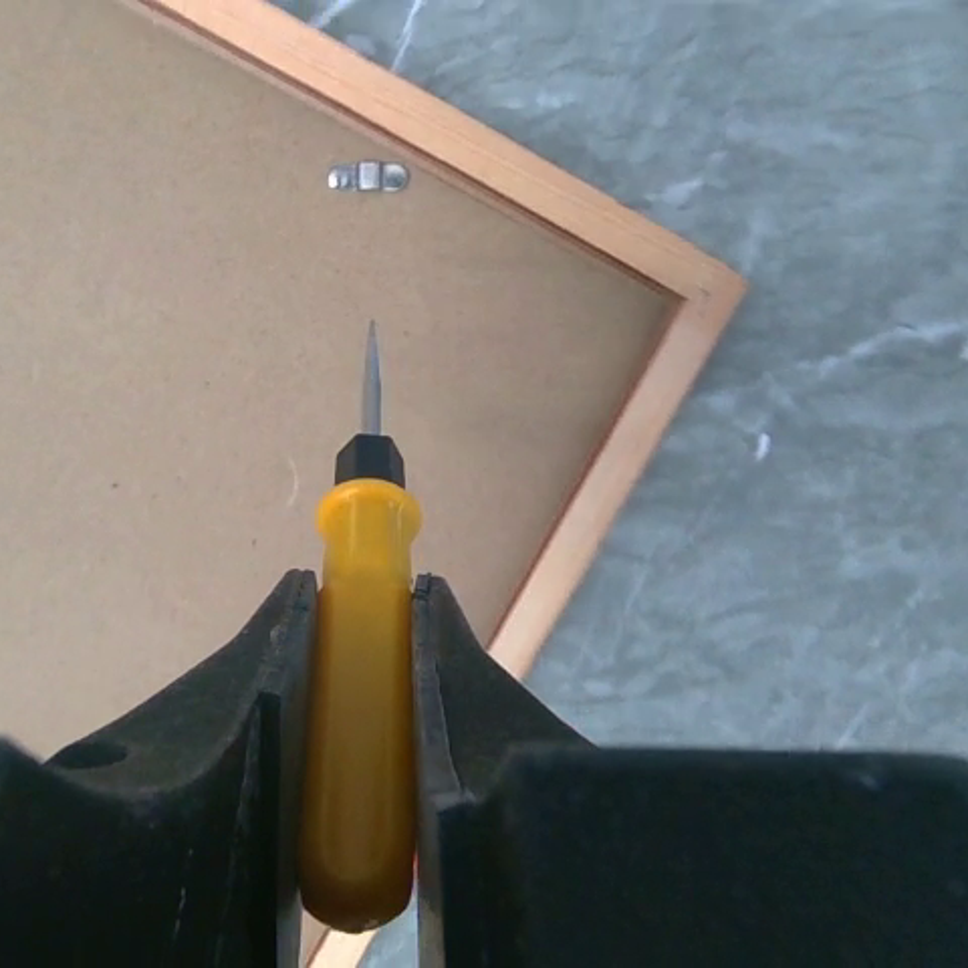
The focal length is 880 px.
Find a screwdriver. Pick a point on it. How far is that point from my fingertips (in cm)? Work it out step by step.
Where the fingertips would meet: pixel (369, 590), depth ~ 14.9 cm
Screwdriver: pixel (359, 767), depth ~ 10.3 cm
Forward = object depth - fingertip depth = 10.3 - 14.9 = -4.6 cm
Right of the fingertips ~ 0.1 cm
Down from the fingertips ~ 1.5 cm
Straight-line distance = sqrt(forward**2 + right**2 + down**2) = sqrt((-4.6)**2 + 0.1**2 + 1.5**2) = 4.8 cm
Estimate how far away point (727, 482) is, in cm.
28.3
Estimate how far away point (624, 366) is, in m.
0.268
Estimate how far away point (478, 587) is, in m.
0.280
